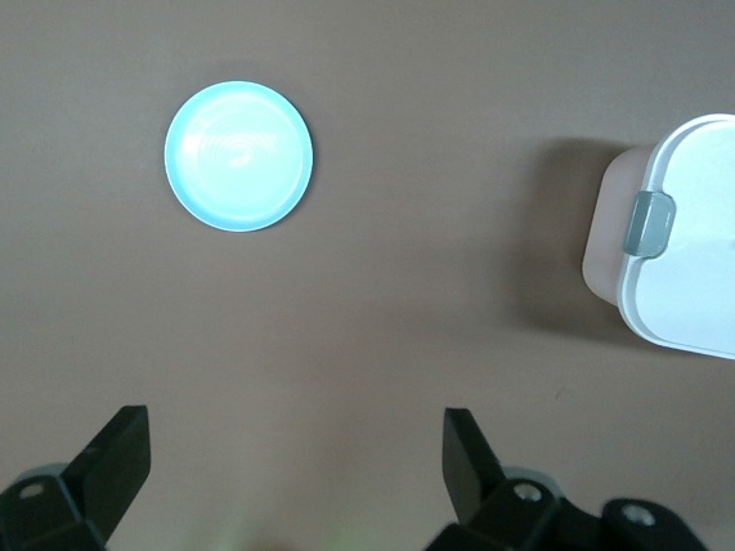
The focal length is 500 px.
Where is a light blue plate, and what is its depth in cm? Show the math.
Pixel: (238, 142)
Edge pixels: (238, 81), (238, 231)
Size in the image = 231 - 81 = 150 px
True size: about 18.4 cm
Depth = focal length * true size / size in the image = 500 * 18.4 / 150 = 61.3 cm
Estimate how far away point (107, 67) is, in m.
0.624
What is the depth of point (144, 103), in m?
0.629
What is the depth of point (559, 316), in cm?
66.1
